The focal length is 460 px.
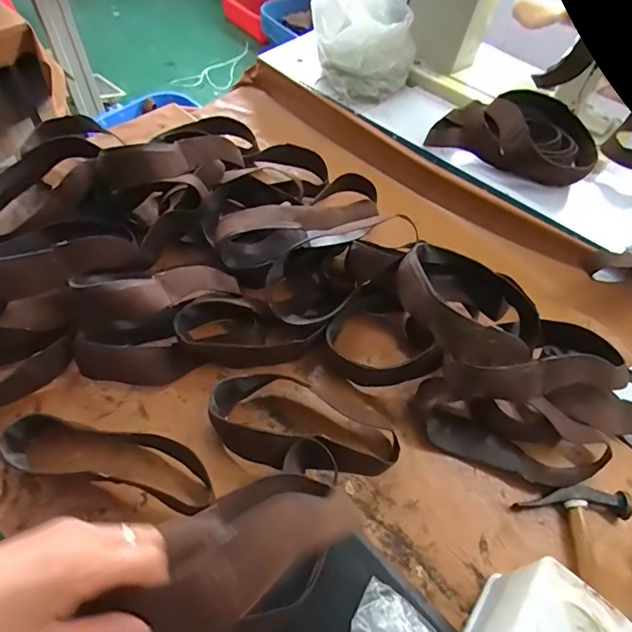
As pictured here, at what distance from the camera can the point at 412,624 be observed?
0.484m

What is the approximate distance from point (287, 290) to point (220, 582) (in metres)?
0.511

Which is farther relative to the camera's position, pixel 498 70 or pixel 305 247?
pixel 498 70

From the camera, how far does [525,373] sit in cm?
57.1

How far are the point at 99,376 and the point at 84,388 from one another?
0.026 metres

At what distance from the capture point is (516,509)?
2.001ft

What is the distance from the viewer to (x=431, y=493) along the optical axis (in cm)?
61.6

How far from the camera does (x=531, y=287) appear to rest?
2.998 feet

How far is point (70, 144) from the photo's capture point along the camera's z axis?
2.571ft

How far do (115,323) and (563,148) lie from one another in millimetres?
821

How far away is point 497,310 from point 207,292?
45.1cm

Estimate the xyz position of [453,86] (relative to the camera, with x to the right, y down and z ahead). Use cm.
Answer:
(30.8, -51.6, 102.9)

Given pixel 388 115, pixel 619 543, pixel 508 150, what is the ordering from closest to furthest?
pixel 619 543
pixel 508 150
pixel 388 115

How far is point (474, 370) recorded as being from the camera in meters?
0.586

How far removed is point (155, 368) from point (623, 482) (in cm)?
68.0

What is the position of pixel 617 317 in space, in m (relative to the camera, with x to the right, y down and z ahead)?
(0.543, 0.003, 0.826)

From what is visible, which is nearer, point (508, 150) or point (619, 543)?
point (619, 543)

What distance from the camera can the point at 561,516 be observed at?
1.985 ft

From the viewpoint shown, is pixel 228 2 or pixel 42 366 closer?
pixel 42 366

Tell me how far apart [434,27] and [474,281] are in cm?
65.2

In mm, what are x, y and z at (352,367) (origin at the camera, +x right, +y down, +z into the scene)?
(53, 74, 658)

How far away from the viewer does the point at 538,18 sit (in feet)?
3.547

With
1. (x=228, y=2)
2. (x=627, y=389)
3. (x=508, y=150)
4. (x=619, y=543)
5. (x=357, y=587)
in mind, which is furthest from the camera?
(x=228, y=2)
